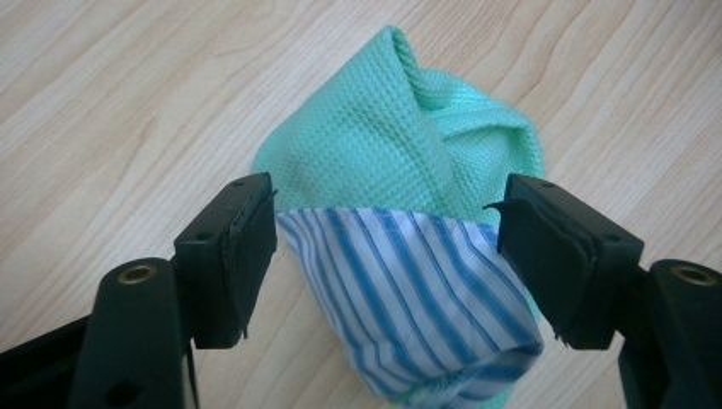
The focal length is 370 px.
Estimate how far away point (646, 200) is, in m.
0.164
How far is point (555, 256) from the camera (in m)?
0.081
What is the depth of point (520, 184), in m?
0.097
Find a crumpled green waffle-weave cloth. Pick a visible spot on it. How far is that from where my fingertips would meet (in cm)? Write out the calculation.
Where the fingertips would meet: at (394, 211), depth ≈ 11.2 cm
Crumpled green waffle-weave cloth: at (401, 135), depth ≈ 12.0 cm
Forward = object depth − fingertip depth = 12.0 − 11.2 = 0.8 cm
Right of the fingertips ≈ 0.3 cm
Down from the fingertips ≈ -2.4 cm
Distance = √(forward² + right² + down²) = √(0.8² + 0.3² + (-2.4)²) = 2.5 cm
